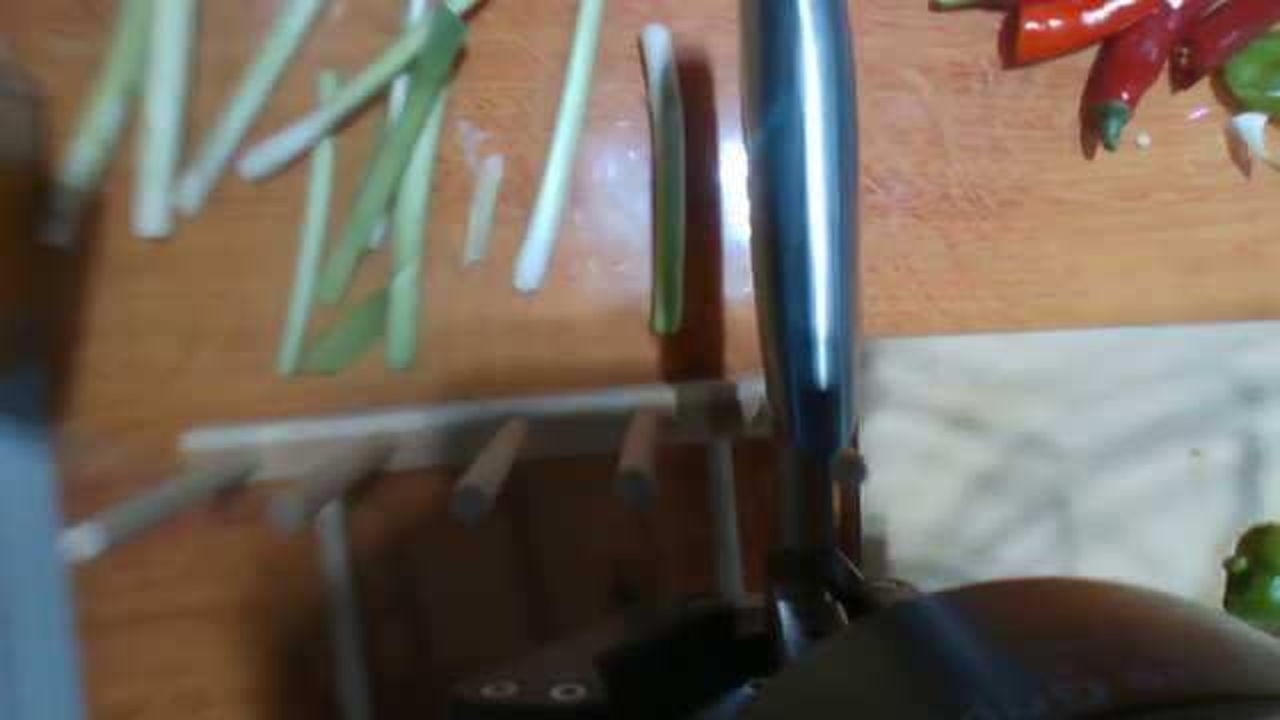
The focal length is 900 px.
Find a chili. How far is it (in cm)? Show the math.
Location: (1145, 43)
Endpoints: (1111, 41), (1159, 73)
Span in the image = √((1159 - 1111)² + (73 - 41)²) = 58 px
Actual span ≈ 1.8 cm
Distance = focal length × actual span / span in the image = 900 × 1.8 / 58 = 27.9 cm
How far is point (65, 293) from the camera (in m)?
0.30
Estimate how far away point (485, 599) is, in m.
0.32
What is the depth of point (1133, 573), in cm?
30.7
